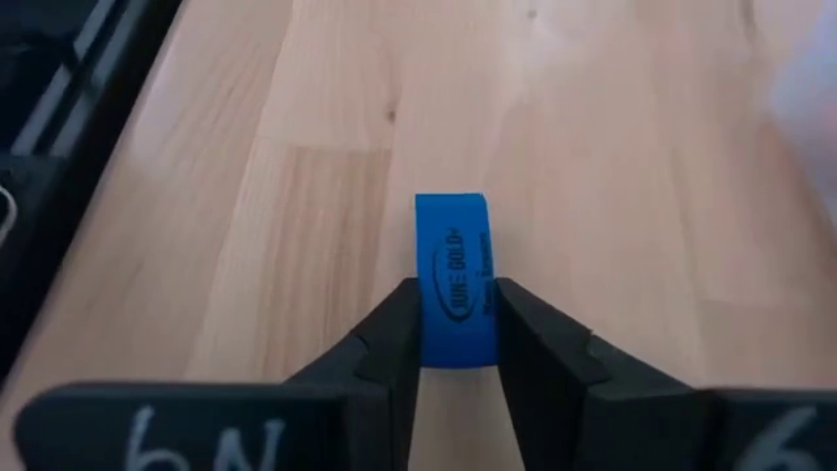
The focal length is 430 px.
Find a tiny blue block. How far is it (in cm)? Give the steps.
Pixel: (454, 242)
Opposite edges: (451, 193), (460, 368)
Size in the image = √((460 − 451)² + (368 − 193)²) = 175 px
Actual size ≈ 4.4 cm
Distance from the camera = focal length × actual size ÷ size in the image = 430 × 4.4 ÷ 175 = 10.8 cm
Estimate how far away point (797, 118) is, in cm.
13.7
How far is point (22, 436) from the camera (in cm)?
3.5
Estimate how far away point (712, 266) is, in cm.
12.2
